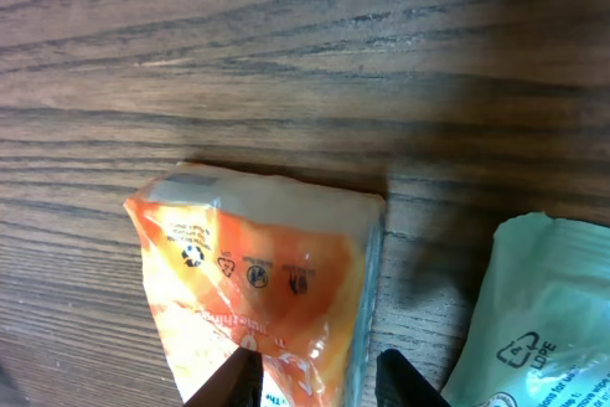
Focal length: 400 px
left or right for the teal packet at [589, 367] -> Right
